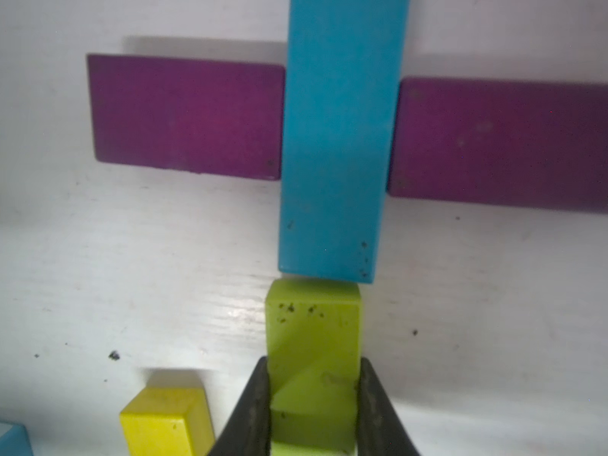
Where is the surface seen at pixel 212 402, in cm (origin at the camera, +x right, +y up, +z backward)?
(-3.9, -7.0, -11.2)

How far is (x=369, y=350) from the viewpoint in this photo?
0.311ft

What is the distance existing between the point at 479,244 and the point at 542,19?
60 millimetres

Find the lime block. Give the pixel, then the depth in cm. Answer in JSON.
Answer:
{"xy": [312, 323], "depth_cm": 7.6}

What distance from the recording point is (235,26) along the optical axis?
0.078 metres

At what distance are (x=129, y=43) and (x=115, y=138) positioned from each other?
31 mm

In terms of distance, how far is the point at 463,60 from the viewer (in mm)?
71

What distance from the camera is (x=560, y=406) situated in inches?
3.44

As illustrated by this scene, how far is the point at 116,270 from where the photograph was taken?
0.339 ft

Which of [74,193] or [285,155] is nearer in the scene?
[285,155]

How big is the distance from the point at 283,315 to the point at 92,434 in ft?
0.416

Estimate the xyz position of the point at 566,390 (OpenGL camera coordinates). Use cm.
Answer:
(9.1, -5.3, -8.6)

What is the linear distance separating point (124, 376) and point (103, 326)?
0.92 inches

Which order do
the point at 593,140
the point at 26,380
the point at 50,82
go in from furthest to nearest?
the point at 26,380 > the point at 50,82 > the point at 593,140

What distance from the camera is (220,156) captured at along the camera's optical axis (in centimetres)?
7.5

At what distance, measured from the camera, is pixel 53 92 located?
9.1 cm

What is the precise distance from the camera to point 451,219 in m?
0.081

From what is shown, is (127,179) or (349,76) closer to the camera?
(349,76)
